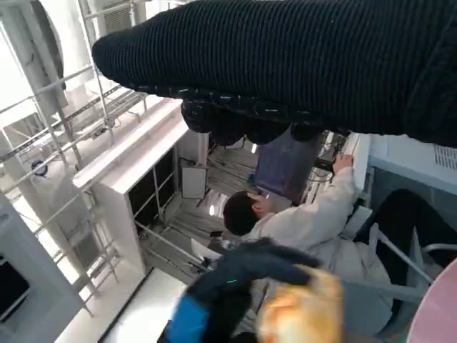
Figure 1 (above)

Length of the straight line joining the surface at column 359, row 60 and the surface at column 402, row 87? Around 11 millimetres.
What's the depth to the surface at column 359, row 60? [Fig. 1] Around 66 millimetres.
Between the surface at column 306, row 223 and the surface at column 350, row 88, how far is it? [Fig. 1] Around 990 millimetres.
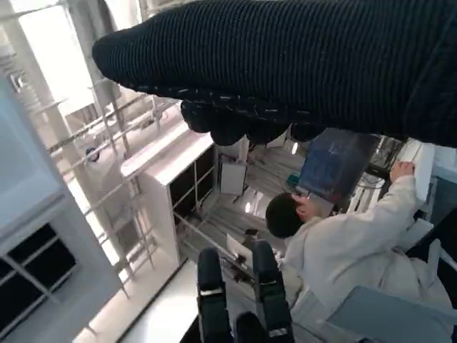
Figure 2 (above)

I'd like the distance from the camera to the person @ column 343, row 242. Around 894 millimetres.
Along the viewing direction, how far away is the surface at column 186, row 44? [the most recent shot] Around 74 millimetres.
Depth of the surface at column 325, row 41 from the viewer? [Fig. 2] Around 61 millimetres.
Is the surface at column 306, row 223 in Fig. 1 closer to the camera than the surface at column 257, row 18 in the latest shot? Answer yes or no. No.
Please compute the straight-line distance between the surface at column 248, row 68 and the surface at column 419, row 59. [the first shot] Around 38 millimetres.
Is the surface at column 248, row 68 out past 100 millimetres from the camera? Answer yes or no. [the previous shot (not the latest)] No.
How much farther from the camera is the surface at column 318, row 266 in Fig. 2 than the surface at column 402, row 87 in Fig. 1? 874 millimetres.
